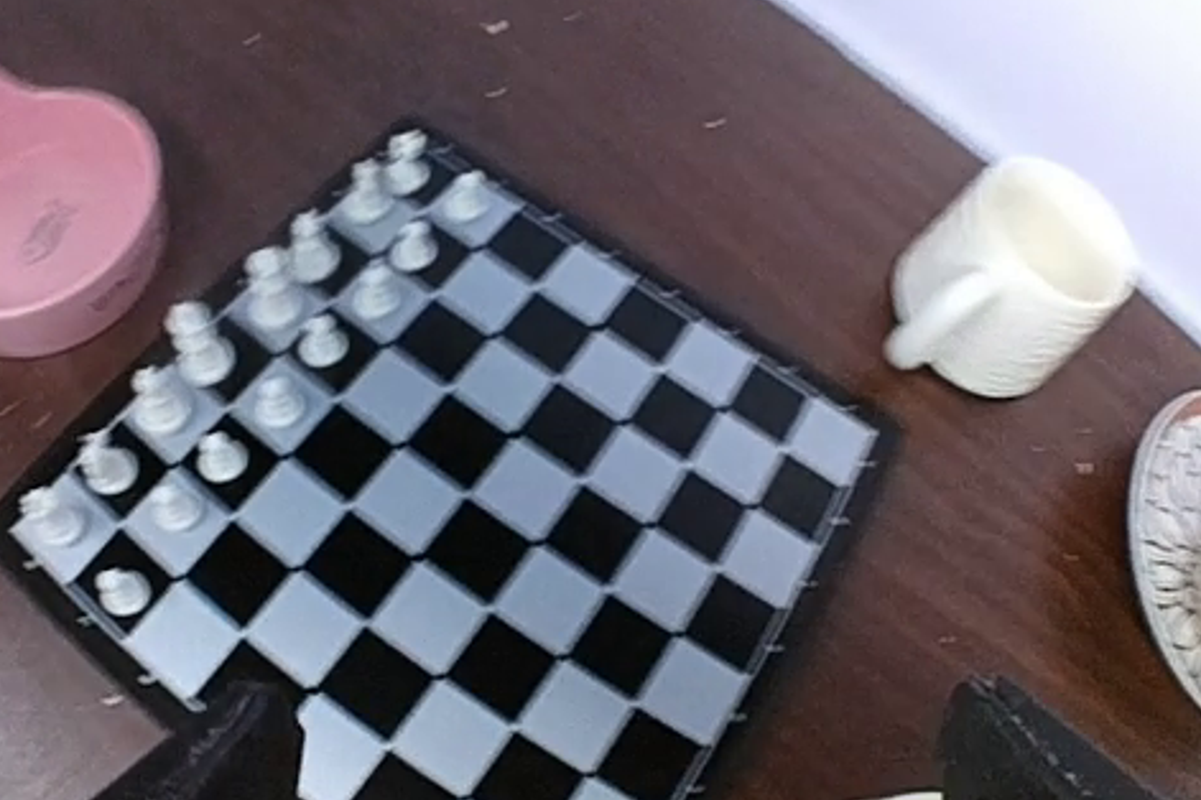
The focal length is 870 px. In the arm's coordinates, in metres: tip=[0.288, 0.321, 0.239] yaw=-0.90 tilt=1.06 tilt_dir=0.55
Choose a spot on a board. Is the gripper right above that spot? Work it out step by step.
Board: at (529, 551)
Where the gripper would land: (491, 795)
Offset right in the picture ≈ 0.011 m
Offset up in the picture ≈ 0.092 m
Picture right, in the arm's axes = (cos(yaw), sin(yaw)) = (cos(-0.90), sin(-0.90)) = (0.622, -0.783)
Picture up, in the arm's axes = (-sin(yaw), cos(yaw)) = (0.783, 0.622)
Move = offset right × picture right + offset up × picture up = 0.011 × (0.622, -0.783) + 0.092 × (0.783, 0.622) = (0.079, 0.049) m
Goal = tip + move = (0.288, 0.321) + (0.079, 0.049) = (0.367, 0.370) m
Length of the move = √(0.079² + 0.049²) = 0.093 m
Lined up (within 0.02 m)? 0.093 ≥ 0.02, so no
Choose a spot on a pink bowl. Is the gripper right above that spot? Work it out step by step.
Pink bowl: at (24, 228)
Where the gripper would land: (491, 795)
Offset right in the picture ≈ -0.237 m
Offset up in the picture ≈ 0.213 m
Picture right, in the arm's axes = (cos(yaw), sin(yaw)) = (cos(-0.90), sin(-0.90)) = (0.622, -0.783)
Picture up, in the arm's axes = (-sin(yaw), cos(yaw)) = (0.783, 0.622)
Move = offset right × picture right + offset up × picture up = -0.237 × (0.622, -0.783) + 0.213 × (0.783, 0.622) = (0.019, 0.318) m
Goal = tip + move = (0.288, 0.321) + (0.019, 0.318) = (0.307, 0.639) m
Length of the move = √(0.019² + 0.318²) = 0.319 m
Lined up (within 0.02 m)? 0.319 ≥ 0.02, so no
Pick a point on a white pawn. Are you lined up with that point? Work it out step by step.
White pawn: at (314, 258)
Where the gripper would land: (491, 795)
Offset right in the picture ≈ -0.087 m
Offset up in the picture ≈ 0.203 m
Picture right, in the arm's axes = (cos(yaw), sin(yaw)) = (cos(-0.90), sin(-0.90)) = (0.622, -0.783)
Picture up, in the arm's axes = (-sin(yaw), cos(yaw)) = (0.783, 0.622)
Move = offset right × picture right + offset up × picture up = -0.087 × (0.622, -0.783) + 0.203 × (0.783, 0.622) = (0.105, 0.194) m
Goal = tip + move = (0.288, 0.321) + (0.105, 0.194) = (0.393, 0.515) m
Length of the move = √(0.105² + 0.194²) = 0.221 m
Lined up (within 0.02 m)? 0.221 ≥ 0.02, so no
